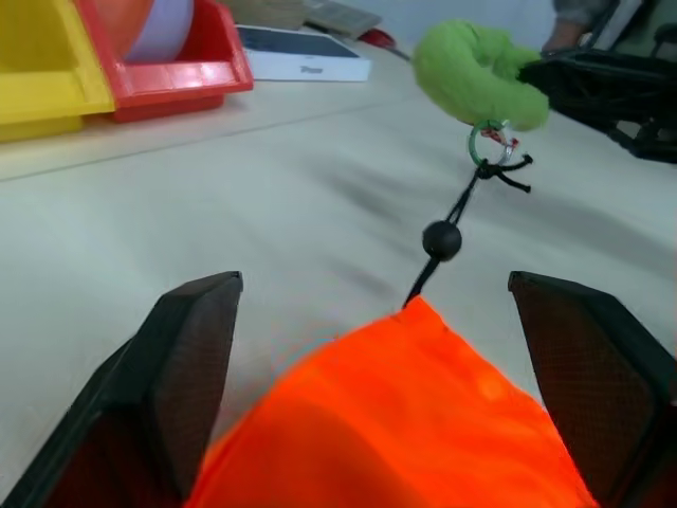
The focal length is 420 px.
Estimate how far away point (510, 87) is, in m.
0.199
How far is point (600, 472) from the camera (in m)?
0.069
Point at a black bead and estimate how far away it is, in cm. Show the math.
Pixel: (442, 238)
Edges: (428, 226), (455, 253)
Apparent size = sqrt((455 - 428)^2 + (253 - 226)^2) = 38 px
Real size ≈ 1.6 cm
Depth = focal length * real size / apparent size = 420 * 1.6 / 38 = 17.7 cm
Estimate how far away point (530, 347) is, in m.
0.094
